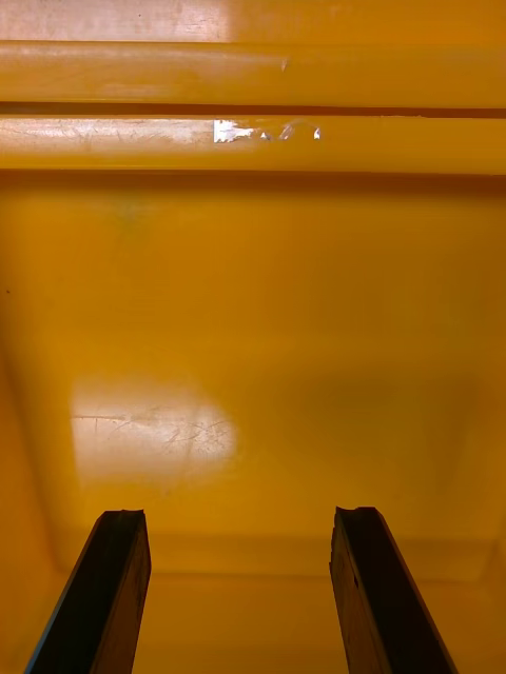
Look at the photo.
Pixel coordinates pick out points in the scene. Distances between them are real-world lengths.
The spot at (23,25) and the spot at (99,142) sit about 9 cm from each other.
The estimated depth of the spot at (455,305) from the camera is 21 cm.
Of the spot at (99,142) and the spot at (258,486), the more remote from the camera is the spot at (258,486).
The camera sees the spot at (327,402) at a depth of 23 cm.
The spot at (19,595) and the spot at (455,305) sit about 31 cm from each other.
